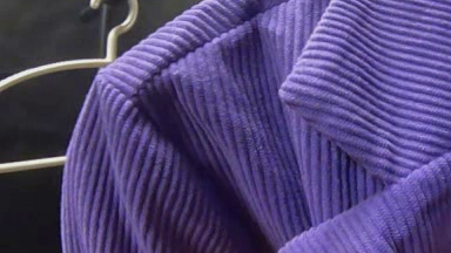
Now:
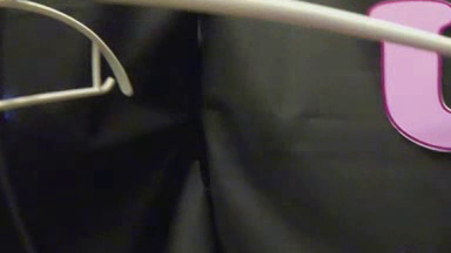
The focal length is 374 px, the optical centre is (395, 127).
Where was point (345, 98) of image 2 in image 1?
hidden
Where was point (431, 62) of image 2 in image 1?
out of view
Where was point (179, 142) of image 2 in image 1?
hidden
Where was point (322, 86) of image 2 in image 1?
hidden
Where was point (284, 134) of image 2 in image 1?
hidden
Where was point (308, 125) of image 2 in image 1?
hidden
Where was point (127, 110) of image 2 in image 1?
hidden
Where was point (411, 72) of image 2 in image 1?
out of view
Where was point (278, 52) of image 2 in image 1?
hidden
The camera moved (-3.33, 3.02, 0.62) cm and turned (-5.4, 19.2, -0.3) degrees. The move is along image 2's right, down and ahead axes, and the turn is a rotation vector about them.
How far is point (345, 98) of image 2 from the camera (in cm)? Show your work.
Match in image 1: hidden, so can't triangulate
Depth ≈ 60.1 cm
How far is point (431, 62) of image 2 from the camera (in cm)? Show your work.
Match in image 1: out of view, so can't triangulate
Depth ≈ 57.5 cm
